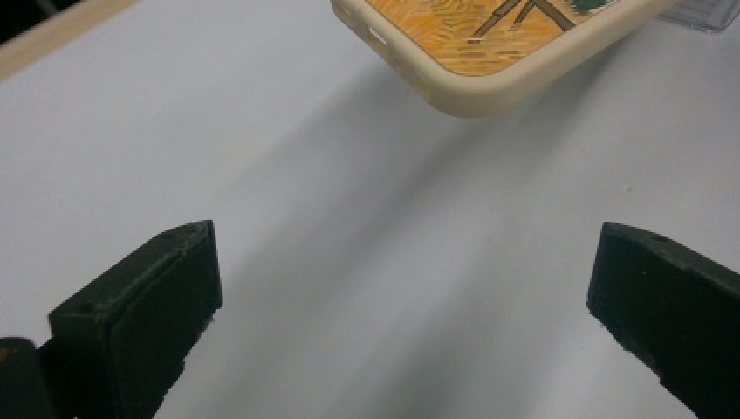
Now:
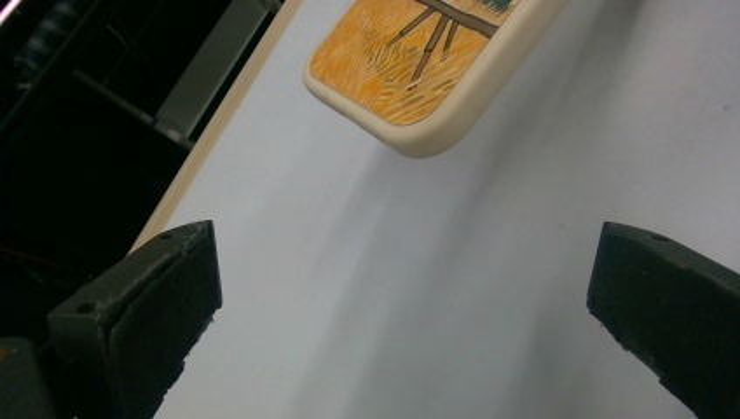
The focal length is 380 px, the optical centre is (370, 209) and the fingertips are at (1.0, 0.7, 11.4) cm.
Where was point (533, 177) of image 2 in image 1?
[468, 186]
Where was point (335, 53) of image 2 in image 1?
out of view
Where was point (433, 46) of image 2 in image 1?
[504, 13]
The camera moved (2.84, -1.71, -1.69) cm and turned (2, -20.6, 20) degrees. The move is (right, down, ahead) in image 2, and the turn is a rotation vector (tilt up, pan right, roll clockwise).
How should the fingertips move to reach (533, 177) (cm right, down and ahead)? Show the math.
Match in image 1: (468, 186)
Lens distortion: small
Without the rotation = (468, 186) rotated by (-2, 20.6, -20) degrees = (618, 132)
Parallax in x = 618 − 533 = 85 px
Pixels from centre = 618 − 370 = 248 px
Depth = (focal length × move right − pixels from centre × move ahead) / parallax = (380 × 2.84 − 248 × (-1.69)) / 85 = (1079.2 − (-419.12)) / 85 = 1498.32 / 85 = 17.6 cm
Right of the camera = (x − centre x) × depth / focal length = (533 − 370) × 17.6 / 380 = 7.5 cm
Down from the camera = (y − centre y) × depth / focal length = (177 − 209) × 17.6 / 380 = -1.5 cm
From the fingertips = (right, down, depth) − fingertips = (7.5, -1.5, 17.6) − (1.0, 0.7, 11.4) = (6.5, -2.2, 6.2) cm
Between the fingers? no
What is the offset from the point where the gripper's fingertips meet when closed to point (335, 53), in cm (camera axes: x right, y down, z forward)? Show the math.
Match in image 1: out of view, so can't triangulate
Depth ≈ 13.6 cm
Right of the camera = (x − centre x) × depth / focal length = (335 − 370) × 13.6 / 380 = -1.3 cm
Down from the camera = (y − centre y) × depth / focal length = (53 − 209) × 13.6 / 380 = -5.6 cm
From the fingertips = (right, down, depth) − fingertips = (-1.3, -5.6, 13.6) − (1.0, 0.7, 11.4) = (-2.3, -6.3, 2.2) cm
Between the fingers? no
